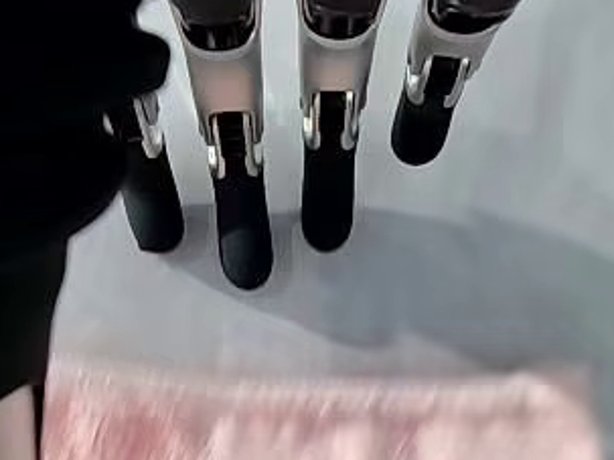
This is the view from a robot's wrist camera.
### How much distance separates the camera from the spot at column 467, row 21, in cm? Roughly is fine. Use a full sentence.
Seen from the camera, the spot at column 467, row 21 lies at a depth of 12 cm.

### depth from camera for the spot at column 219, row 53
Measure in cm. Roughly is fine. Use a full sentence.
The camera is separated from the spot at column 219, row 53 by 13 cm.

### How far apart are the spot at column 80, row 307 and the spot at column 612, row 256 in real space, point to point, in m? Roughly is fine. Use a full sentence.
The spot at column 80, row 307 and the spot at column 612, row 256 are 0.16 m apart.

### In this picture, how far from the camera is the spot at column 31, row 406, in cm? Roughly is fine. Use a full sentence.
From the viewpoint of this photo, the spot at column 31, row 406 is 7 cm away.

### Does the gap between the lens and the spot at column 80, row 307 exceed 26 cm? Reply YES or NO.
NO

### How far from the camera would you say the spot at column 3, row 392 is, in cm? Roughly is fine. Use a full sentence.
The spot at column 3, row 392 is at a depth of 6 cm.

